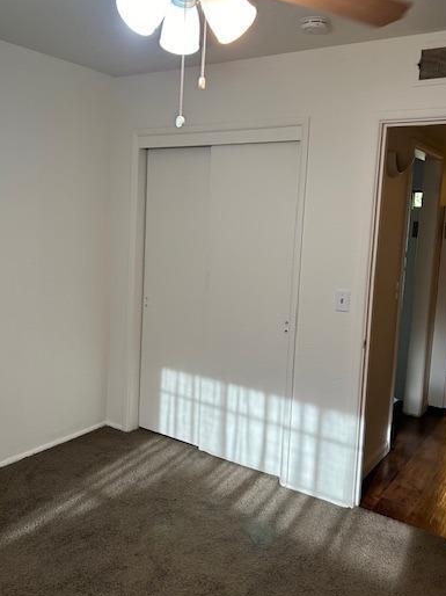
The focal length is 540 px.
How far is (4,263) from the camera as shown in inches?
124

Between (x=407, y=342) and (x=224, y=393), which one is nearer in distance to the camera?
(x=224, y=393)

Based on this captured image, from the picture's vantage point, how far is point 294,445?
3178mm

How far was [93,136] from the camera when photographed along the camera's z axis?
11.9 feet

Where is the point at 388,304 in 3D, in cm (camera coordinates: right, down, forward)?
(107, 4, 358)

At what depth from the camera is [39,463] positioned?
3358mm

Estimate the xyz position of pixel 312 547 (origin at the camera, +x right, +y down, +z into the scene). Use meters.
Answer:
(0.43, 1.19, 2.68)

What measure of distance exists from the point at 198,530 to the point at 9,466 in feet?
4.21

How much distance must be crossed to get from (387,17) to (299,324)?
1758mm

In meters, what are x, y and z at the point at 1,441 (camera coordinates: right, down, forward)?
(-1.34, 0.86, 3.28)

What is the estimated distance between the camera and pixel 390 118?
272cm

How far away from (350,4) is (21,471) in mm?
2972

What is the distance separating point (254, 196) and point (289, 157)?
0.31m

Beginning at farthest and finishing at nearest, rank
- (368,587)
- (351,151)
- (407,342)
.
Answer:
(407,342)
(351,151)
(368,587)

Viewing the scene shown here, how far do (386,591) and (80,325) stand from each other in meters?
2.40

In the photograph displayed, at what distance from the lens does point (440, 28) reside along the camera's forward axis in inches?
97.5

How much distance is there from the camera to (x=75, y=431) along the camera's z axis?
12.5ft

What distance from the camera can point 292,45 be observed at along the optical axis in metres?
2.82

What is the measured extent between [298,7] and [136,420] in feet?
9.53

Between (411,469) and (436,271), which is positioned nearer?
(411,469)

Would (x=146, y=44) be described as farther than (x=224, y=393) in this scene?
No

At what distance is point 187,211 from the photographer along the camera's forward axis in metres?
3.63

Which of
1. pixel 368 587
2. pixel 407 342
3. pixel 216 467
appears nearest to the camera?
pixel 368 587
